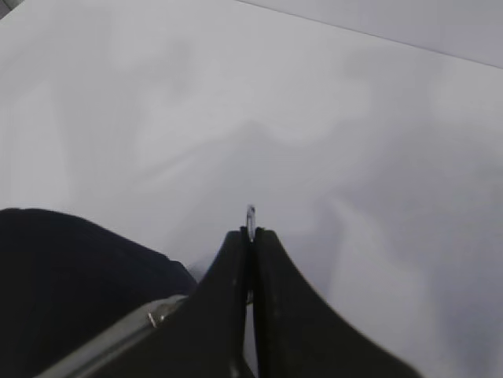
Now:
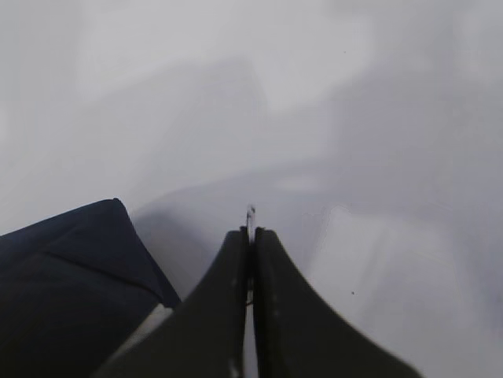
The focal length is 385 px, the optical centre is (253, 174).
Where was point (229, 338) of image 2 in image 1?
on the gripper
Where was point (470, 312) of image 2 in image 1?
[418, 366]
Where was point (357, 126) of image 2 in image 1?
[345, 217]
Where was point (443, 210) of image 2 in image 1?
[403, 287]
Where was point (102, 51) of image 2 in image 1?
[151, 135]
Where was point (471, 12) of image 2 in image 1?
[430, 144]
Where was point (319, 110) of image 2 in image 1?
[317, 202]
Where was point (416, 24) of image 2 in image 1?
[390, 147]
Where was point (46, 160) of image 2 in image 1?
[98, 217]
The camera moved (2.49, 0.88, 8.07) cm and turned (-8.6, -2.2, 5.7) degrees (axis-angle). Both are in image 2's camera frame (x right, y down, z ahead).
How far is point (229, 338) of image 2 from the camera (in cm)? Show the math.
Same point in image 1: it moves with the camera, so can't triangulate
Depth by eye ≈ 6.6 cm
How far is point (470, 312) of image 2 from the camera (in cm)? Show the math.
Same point in image 1: (418, 366)
Lens distortion: small
Without the rotation = (418, 366) rotated by (8.6, 2.2, -5.7) degrees = (441, 284)
Shift in x = 441 - 470 = -29 px
Pixels from centre = 441 - 253 = 188 px
Depth = (focal length × move right - pixels from centre × move ahead) / shift = (385 × 2.49 - 188 × 8.07) / (-29) = (958.65 - 1517.16) / (-29) = -558.51 / (-29) = 19.3 cm
